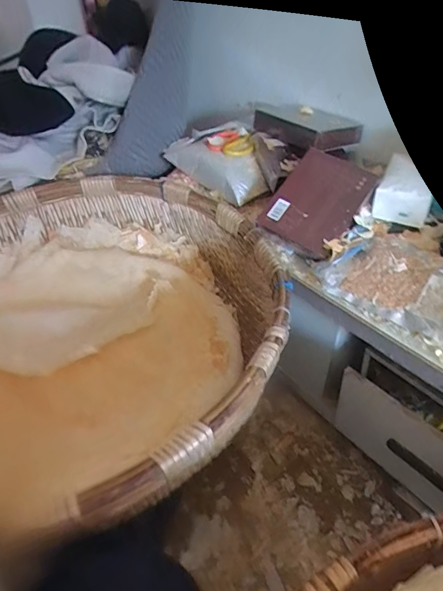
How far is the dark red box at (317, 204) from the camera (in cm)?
73.4
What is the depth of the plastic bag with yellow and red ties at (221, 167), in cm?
92.0
